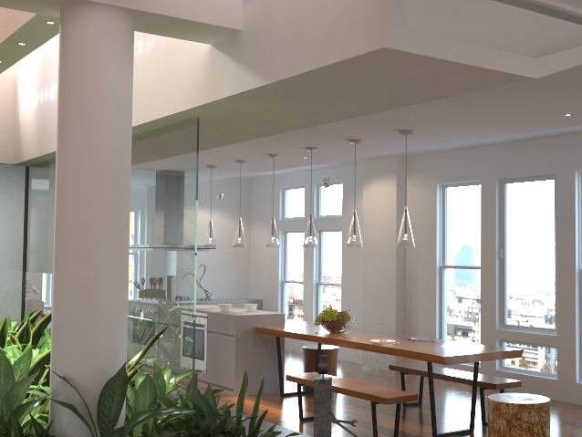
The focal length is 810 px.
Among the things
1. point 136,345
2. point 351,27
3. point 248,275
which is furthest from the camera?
point 248,275

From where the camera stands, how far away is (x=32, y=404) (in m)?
3.61

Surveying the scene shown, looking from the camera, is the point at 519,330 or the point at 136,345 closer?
the point at 136,345

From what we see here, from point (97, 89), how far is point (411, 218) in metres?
6.88

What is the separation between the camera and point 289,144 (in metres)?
7.84

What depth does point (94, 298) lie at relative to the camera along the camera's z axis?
362cm

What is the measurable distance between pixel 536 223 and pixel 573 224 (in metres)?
0.55

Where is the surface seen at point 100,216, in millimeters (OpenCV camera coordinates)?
(-834, -8, 3646)

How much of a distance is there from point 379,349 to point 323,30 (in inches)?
154

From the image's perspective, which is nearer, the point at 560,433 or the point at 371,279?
the point at 560,433

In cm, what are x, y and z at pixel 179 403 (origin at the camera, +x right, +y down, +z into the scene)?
(-58, 97, 430)

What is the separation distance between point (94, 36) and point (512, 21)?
6.20ft

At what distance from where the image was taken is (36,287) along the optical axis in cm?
742

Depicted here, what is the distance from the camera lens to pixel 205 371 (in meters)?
8.95

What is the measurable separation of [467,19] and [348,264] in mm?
7822

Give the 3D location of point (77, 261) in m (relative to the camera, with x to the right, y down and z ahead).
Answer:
(-0.93, 0.19, 3.62)

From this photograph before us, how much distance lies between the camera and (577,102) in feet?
17.7

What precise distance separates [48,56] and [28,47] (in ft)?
6.03

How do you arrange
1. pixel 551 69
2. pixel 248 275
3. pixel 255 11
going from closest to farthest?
1. pixel 551 69
2. pixel 255 11
3. pixel 248 275

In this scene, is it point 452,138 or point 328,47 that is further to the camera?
point 452,138

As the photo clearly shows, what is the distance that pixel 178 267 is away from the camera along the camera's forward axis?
4.92 m

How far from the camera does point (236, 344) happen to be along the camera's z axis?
8422 mm

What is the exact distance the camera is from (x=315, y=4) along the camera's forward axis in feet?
11.5
